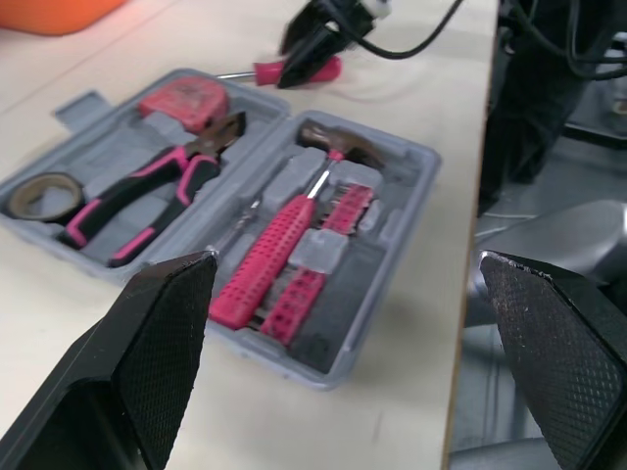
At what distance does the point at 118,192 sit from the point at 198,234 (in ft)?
0.22

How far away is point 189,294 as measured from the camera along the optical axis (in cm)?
8.0

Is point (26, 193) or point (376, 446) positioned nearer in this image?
point (376, 446)

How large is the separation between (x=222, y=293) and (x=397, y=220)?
0.412ft

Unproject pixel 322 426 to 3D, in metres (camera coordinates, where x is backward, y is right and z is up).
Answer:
(-0.182, 0.003, -0.092)

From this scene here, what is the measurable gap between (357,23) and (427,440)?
32.5 centimetres

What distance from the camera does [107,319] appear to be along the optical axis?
6.4 centimetres

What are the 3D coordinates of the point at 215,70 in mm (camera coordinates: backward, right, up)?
(-374, -101, 162)

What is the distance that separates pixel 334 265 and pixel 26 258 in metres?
0.18

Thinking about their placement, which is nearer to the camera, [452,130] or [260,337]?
[260,337]

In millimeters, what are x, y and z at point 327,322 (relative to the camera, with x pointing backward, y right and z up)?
(-215, 6, -50)

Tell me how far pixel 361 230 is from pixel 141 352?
0.657ft

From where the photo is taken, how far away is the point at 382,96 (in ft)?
1.24

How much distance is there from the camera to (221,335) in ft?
0.62

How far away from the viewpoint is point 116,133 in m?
0.29

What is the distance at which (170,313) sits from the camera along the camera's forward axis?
0.233 feet

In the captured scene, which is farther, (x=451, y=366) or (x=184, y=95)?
(x=184, y=95)

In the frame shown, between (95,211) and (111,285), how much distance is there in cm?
5.1

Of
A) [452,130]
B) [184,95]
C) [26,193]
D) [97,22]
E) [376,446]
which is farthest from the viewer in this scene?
[97,22]

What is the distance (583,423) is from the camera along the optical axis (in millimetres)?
63

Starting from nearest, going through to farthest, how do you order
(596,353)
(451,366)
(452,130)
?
(596,353) → (451,366) → (452,130)

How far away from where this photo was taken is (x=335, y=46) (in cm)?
34.2

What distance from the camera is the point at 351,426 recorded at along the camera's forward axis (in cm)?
18.4
